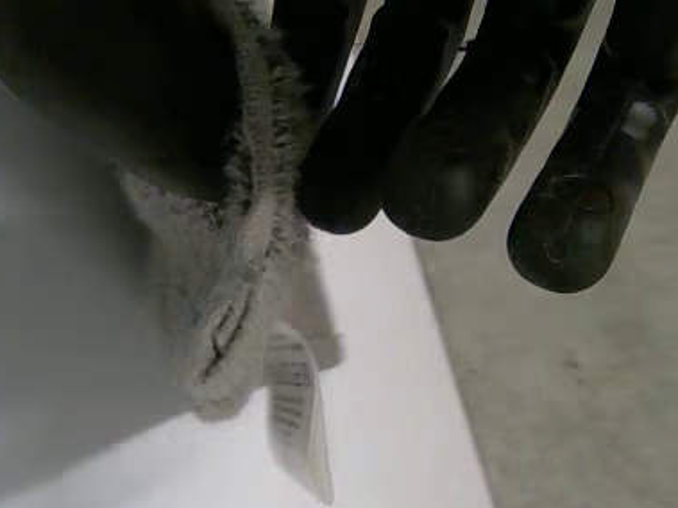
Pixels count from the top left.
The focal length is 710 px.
**what depth is the spot at pixel 675,437 at
Answer in a sentence.**
I'd say 57.1 cm.

**what depth is the spot at pixel 657,360 at
Answer in a sentence.**
I'd say 57.3 cm.

**what depth is the spot at pixel 453,269 at
Answer in a sentence.**
I'd say 64.6 cm.

**what depth is the spot at pixel 414,403 at
Answer in a sentence.**
I'd say 57.6 cm.

**what depth is the spot at pixel 539,365 at
Answer in a sentence.**
I'd say 61.8 cm.

**what depth is the spot at pixel 526,304 at
Answer in a sentence.**
I'd say 61.9 cm.

**How much distance separates the camera from the spot at pixel 471,446? Tell me briefly.**
About 64.4 cm.

**What is the distance between the spot at pixel 675,437 and the spot at pixel 414,403, measured point to point? Answer in a sentence.**
They're about 21.8 cm apart.

